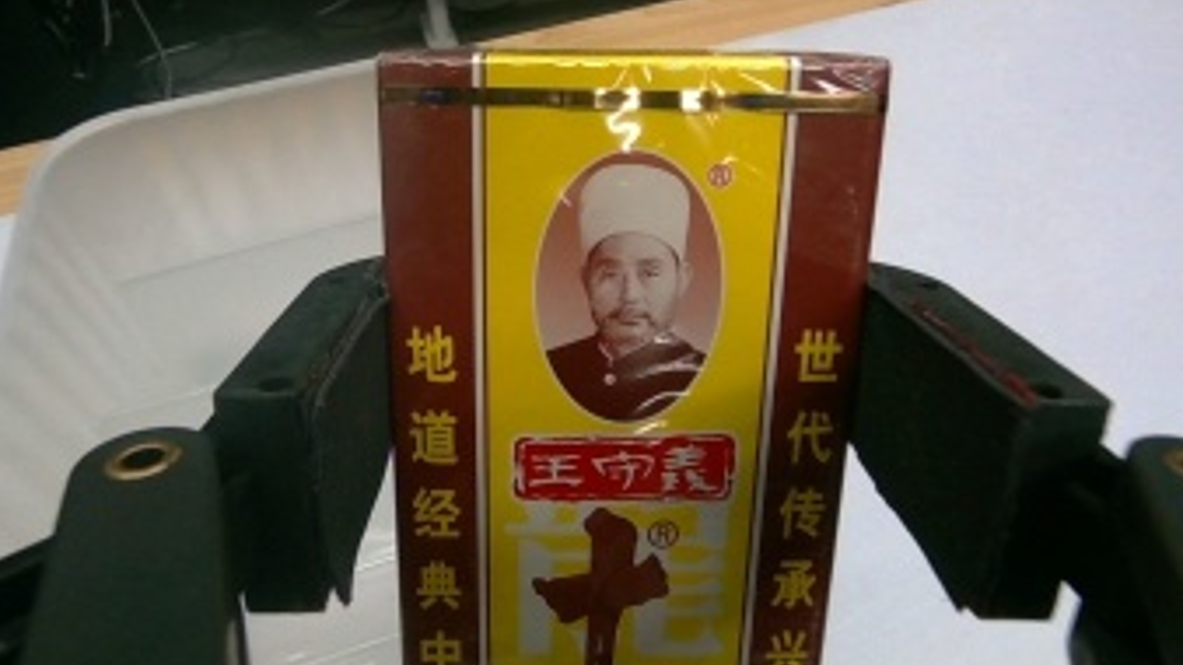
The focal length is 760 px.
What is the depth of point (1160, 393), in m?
0.247
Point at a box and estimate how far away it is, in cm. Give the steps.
Pixel: (631, 190)
Edge pixels: (393, 367), (852, 367)
Span in pixels = 852 - 393 = 459 px
Real span ≈ 5.4 cm
Distance from the camera = focal length × real span / span in pixels = 760 × 5.4 / 459 = 8.9 cm
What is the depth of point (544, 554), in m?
0.092
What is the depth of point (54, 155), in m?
0.211
